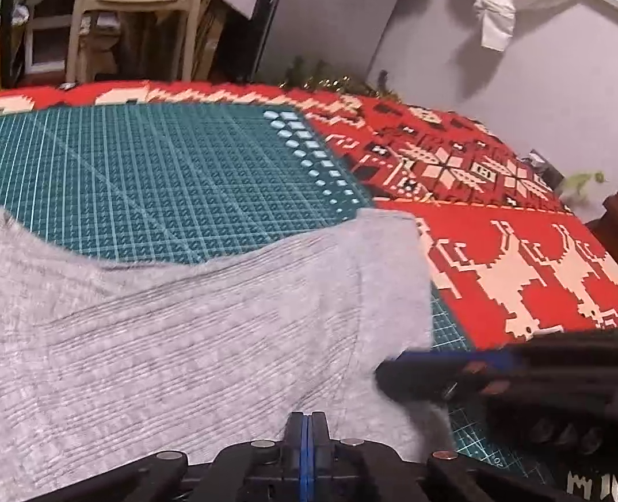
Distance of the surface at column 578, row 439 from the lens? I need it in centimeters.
9.1cm
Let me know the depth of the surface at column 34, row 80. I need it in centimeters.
134.1cm
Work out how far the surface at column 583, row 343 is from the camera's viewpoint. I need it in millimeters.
147mm
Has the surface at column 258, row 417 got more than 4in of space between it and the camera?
yes
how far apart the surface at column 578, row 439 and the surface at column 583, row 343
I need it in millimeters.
70mm
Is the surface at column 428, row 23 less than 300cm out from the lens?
yes
